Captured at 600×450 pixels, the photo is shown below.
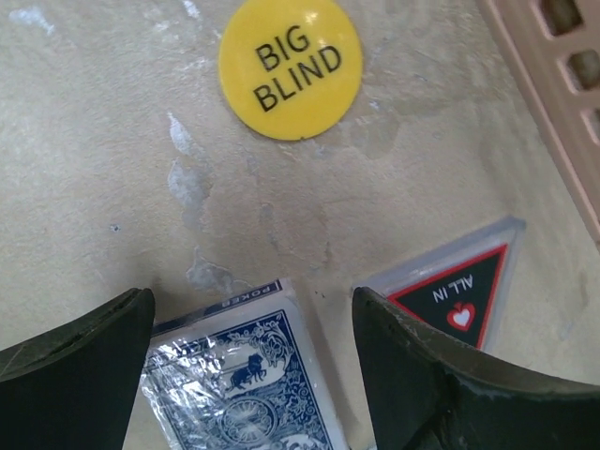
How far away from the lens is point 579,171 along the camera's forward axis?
0.534ft

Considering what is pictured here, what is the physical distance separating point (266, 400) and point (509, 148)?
13.6 centimetres

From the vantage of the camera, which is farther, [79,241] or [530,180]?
[530,180]

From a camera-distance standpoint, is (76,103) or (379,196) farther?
(379,196)

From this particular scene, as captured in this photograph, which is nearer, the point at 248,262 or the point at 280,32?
the point at 280,32

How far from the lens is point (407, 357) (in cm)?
9.2

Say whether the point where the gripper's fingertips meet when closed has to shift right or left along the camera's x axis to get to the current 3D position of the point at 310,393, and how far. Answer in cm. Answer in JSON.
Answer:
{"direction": "right", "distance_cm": 2.2}

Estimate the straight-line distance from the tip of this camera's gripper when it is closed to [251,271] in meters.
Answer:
0.01

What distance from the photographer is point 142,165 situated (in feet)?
0.47

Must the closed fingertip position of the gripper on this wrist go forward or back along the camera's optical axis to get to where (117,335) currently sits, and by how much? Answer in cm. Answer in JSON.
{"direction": "back", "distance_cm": 3.7}

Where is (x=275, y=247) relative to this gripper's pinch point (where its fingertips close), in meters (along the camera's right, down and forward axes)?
(0.008, -0.018, 0.010)

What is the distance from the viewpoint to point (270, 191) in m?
0.15

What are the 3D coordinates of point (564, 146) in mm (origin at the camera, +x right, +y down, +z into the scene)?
(101, -30, 161)

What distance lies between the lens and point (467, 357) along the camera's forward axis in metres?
0.09

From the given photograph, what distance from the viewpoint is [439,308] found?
6.49 inches

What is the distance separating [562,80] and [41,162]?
18.2cm

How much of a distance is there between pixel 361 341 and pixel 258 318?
0.04m

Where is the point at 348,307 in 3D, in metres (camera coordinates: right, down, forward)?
(0.020, 0.034, 0.169)

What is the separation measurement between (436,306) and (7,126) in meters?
0.17

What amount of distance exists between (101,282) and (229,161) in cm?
6.8

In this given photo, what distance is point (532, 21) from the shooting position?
136 millimetres

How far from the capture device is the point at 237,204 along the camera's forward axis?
0.496 ft

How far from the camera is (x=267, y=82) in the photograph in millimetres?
138

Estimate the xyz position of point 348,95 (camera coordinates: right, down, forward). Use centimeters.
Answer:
(1.7, -4.6, 14.4)

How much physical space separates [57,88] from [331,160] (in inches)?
3.91
